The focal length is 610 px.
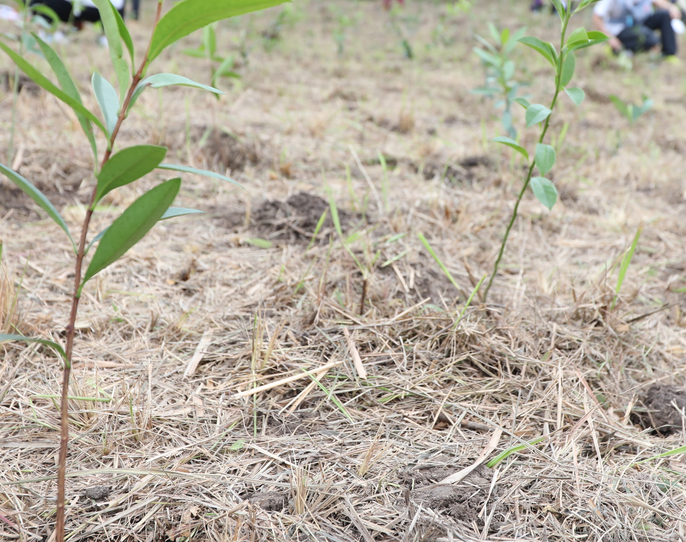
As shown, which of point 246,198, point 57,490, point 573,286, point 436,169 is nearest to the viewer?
point 57,490

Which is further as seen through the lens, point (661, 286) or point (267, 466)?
point (661, 286)

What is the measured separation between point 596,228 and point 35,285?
5.61ft

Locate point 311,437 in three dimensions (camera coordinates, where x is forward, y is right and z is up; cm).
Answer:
(106, -6, -27)

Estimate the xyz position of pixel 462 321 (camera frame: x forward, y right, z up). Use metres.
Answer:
(1.33, 0.25, -0.10)

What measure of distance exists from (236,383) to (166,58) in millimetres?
3444

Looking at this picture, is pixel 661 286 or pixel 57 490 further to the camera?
pixel 661 286

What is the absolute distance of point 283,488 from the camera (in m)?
0.93

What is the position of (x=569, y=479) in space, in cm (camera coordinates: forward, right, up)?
(100, 34, -31)

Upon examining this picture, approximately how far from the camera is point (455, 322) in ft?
4.28

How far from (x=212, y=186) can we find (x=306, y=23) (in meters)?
5.65

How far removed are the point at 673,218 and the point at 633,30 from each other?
184 inches

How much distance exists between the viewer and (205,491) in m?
0.89

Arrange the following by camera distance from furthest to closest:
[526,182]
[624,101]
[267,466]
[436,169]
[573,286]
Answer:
[624,101]
[436,169]
[573,286]
[526,182]
[267,466]

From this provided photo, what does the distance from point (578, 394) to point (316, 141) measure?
1700 millimetres

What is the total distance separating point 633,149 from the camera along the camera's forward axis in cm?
322

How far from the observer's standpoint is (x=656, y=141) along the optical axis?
3419 mm

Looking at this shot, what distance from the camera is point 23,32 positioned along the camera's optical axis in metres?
2.31

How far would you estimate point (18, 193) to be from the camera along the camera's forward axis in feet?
6.02

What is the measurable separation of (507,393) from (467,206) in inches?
35.2

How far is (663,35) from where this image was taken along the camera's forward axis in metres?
6.31

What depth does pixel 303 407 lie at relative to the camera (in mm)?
1145

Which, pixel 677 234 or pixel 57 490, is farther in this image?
pixel 677 234
